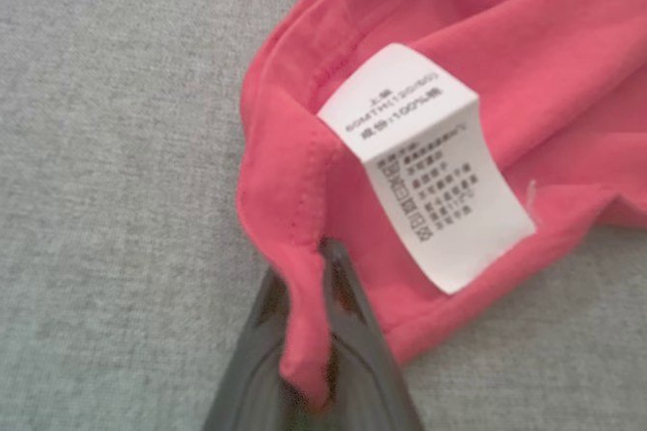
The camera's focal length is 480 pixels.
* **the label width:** 26 millimetres
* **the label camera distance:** 96 millimetres
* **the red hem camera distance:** 80 millimetres
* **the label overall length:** 54 millimetres
